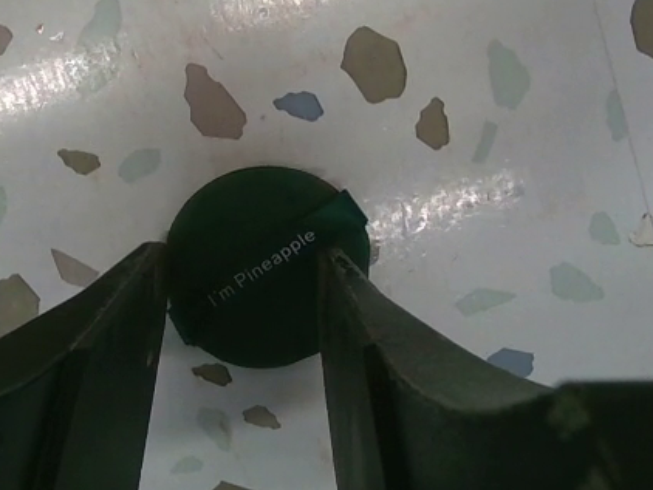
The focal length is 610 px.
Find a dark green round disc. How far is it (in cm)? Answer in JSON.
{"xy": [249, 237], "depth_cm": 14.4}
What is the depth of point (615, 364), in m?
0.160
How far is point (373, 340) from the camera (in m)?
0.087
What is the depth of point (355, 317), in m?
0.097
